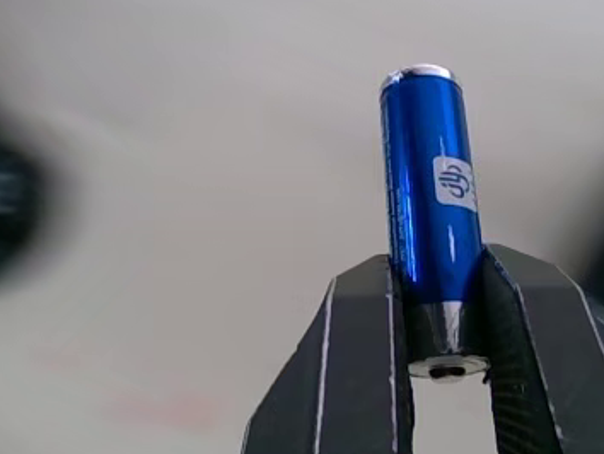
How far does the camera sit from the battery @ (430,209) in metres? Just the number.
0.097
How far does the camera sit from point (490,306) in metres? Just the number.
0.089
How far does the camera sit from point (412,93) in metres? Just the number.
0.107
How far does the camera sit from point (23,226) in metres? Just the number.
0.239
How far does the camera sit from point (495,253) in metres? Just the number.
0.092
